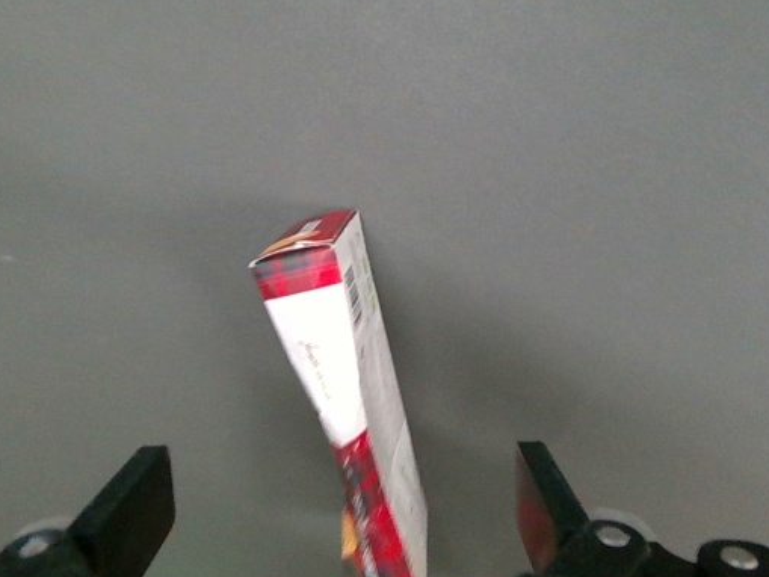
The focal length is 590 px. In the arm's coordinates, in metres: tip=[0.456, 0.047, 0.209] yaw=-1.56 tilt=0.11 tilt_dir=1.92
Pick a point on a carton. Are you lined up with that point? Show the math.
Carton: pixel (315, 280)
Where the gripper would land: (394, 279)
Error right in the picture ≈ -0.030 m
Error up in the picture ≈ 0.021 m
Picture right, in the arm's axes = (cos(yaw), sin(yaw)) = (cos(-1.56), sin(-1.56)) = (0.011, -1.000)
Picture up, in the arm's axes = (-sin(yaw), cos(yaw)) = (1.000, 0.011)
Move = error right × picture right + error up × picture up = -0.030 × (0.011, -1.000) + 0.021 × (1.000, 0.011) = (0.021, 0.030) m
New position = tip + move = (0.456, 0.047) + (0.021, 0.030) = (0.477, 0.077) m
Distance to move = √(0.021² + 0.030²) = 0.037 m
Lined up (within 0.02 m)? 0.037 ≥ 0.02, so no
